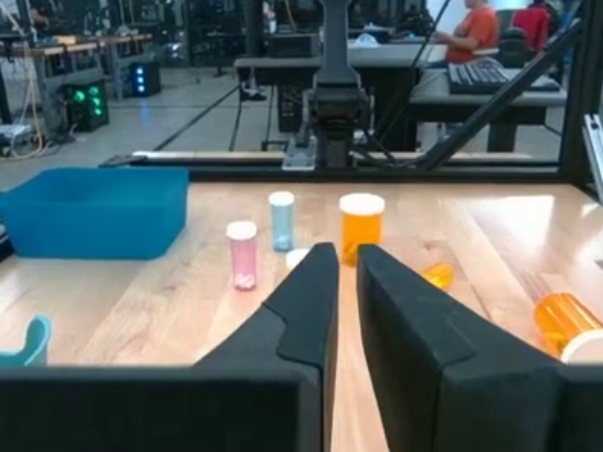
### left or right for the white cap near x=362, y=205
The answer is right.

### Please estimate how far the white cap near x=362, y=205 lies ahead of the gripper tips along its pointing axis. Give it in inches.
About 14.3 inches along the axis.

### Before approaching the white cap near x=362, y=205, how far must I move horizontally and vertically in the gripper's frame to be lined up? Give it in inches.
Go 1.9 inches right and 5.4 inches down.

